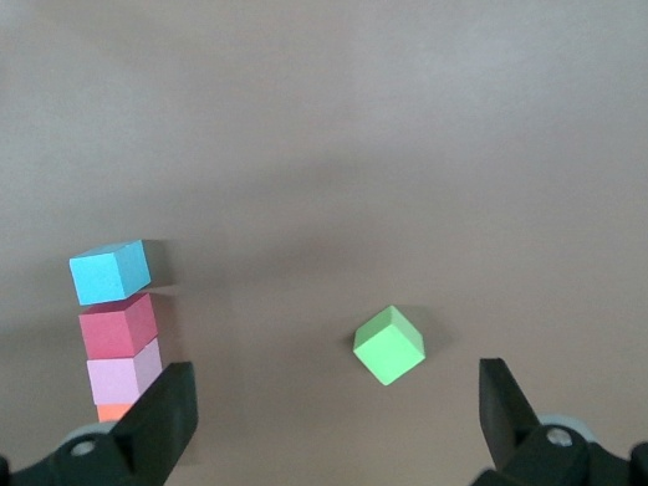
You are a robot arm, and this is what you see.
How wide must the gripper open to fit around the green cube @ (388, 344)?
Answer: About 0.077 meters.
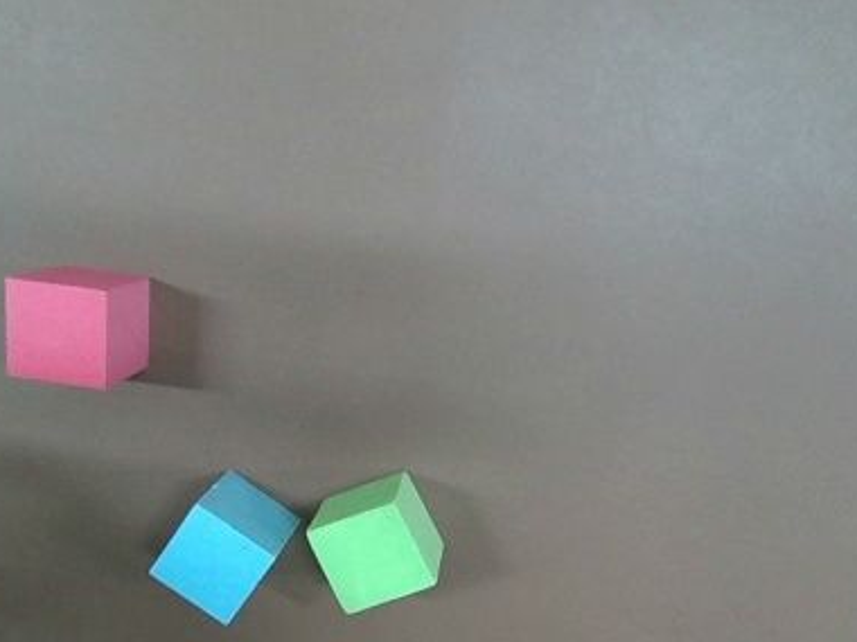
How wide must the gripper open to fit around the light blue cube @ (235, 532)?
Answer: About 0.058 meters.
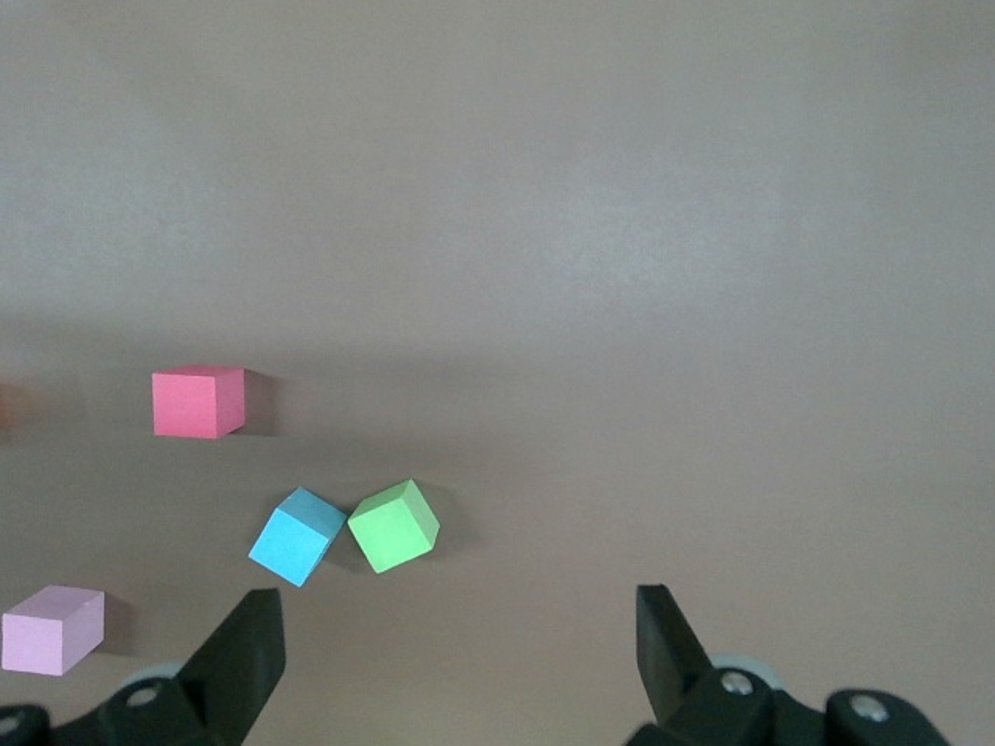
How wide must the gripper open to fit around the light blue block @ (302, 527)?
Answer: About 0.059 meters.
